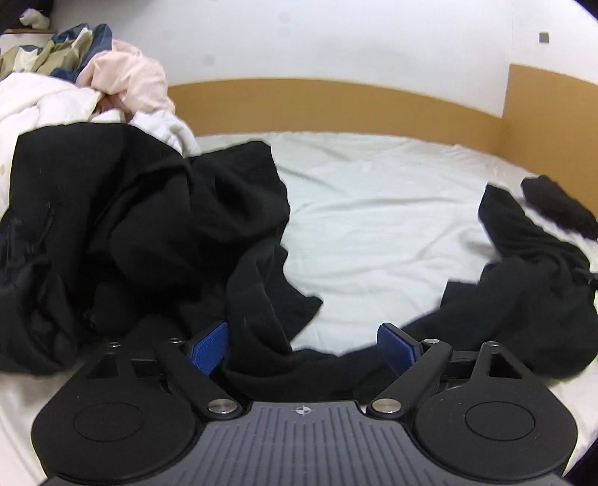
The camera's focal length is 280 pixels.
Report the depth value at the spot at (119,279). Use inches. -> 7.6 in
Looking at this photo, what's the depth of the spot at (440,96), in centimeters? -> 102.6 cm
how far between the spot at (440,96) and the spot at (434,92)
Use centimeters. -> 4.3 cm
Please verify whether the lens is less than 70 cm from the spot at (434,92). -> No
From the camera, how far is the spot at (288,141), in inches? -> 34.0 in
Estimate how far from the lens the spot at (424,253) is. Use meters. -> 0.358 m
